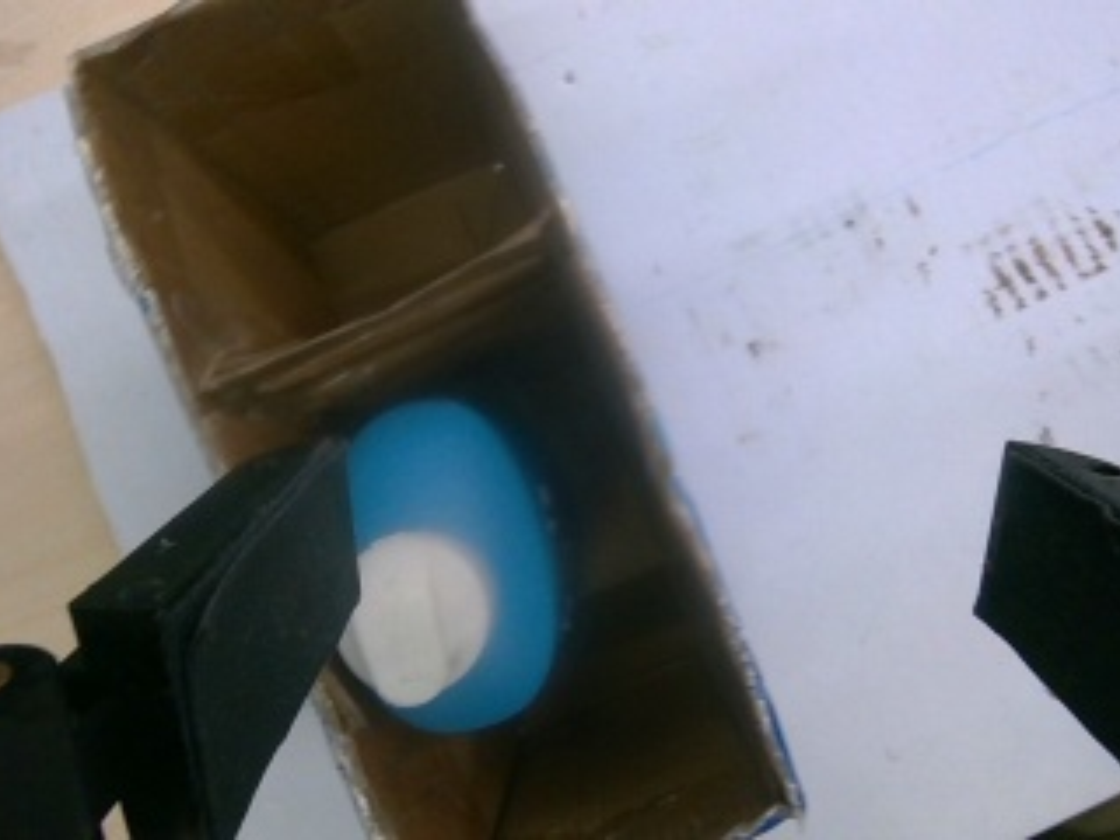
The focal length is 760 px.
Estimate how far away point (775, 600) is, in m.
0.35
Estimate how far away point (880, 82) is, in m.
0.36
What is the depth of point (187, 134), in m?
0.24
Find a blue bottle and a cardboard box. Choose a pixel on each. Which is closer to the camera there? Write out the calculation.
Blue bottle: at (453, 624), depth ≈ 15.2 cm
Cardboard box: at (351, 264), depth ≈ 34.9 cm
Depths: 15.2 < 34.9
Closer to the camera: blue bottle
